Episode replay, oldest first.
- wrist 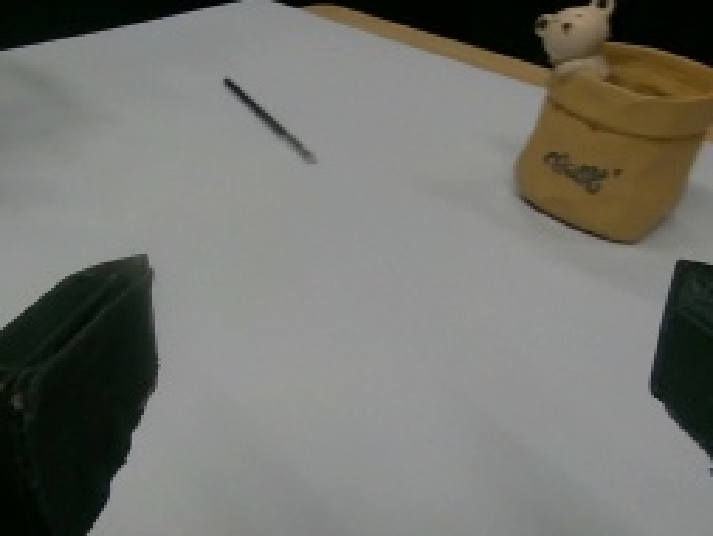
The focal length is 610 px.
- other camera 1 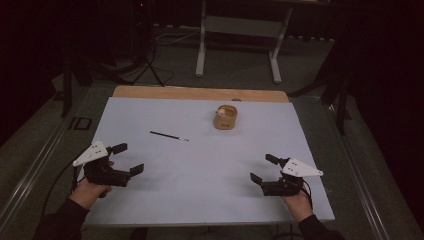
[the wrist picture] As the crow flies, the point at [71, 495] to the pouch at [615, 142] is twenty-seven centimetres.
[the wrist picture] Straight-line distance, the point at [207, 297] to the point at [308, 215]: eight centimetres.
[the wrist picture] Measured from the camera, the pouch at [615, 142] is twenty-eight centimetres away.
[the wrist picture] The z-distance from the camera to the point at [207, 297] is twenty-seven centimetres.
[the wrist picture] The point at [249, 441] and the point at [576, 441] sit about eleven centimetres from each other.
